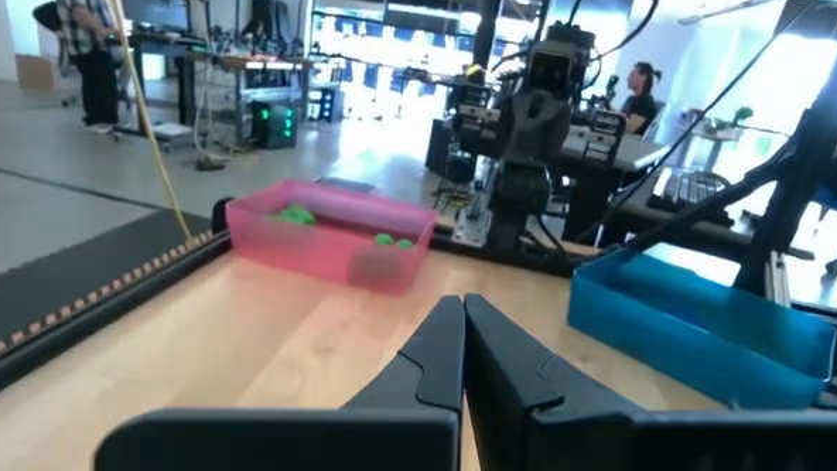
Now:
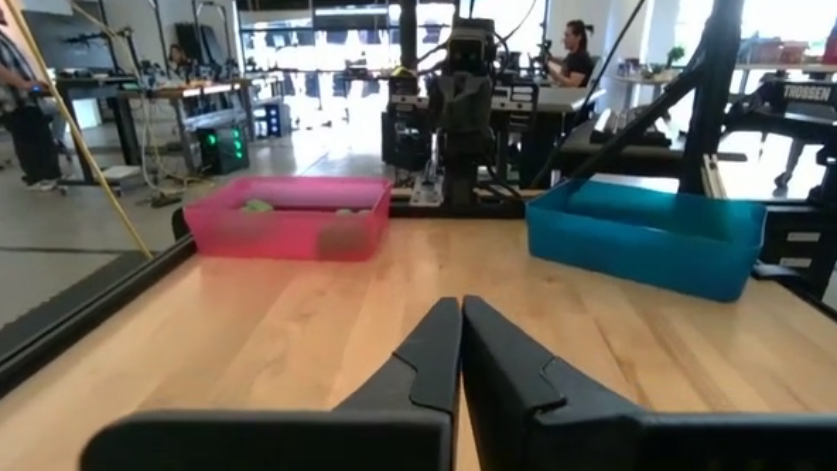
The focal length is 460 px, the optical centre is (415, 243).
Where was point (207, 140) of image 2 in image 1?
[260, 114]
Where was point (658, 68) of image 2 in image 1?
[722, 124]
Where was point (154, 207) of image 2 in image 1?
[198, 169]
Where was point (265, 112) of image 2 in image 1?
[320, 95]
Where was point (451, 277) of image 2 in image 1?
hidden
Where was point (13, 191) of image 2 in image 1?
[72, 129]
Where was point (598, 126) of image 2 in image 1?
[658, 189]
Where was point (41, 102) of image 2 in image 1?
[113, 49]
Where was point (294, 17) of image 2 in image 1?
[367, 8]
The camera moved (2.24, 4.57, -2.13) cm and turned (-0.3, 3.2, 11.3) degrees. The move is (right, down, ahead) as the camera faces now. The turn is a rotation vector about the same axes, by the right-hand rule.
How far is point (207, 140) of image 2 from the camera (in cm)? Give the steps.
Same point in image 1: (260, 114)
Lens distortion: small
Without the rotation = (260, 114) rotated by (0.3, -3.2, -11.3) degrees = (207, 145)
Parallax in y = 145 - 140 = 5 px, too small to triangulate
Depth by eye ≈ 444.2 cm
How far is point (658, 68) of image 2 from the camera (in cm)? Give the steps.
Same point in image 1: (722, 124)
Lens distortion: small
Without the rotation = (722, 124) rotated by (0.3, -3.2, -11.3) degrees = (659, 72)
Parallax in y = 72 - 68 = 4 px, too small to triangulate
Depth by eye ≈ 442.8 cm
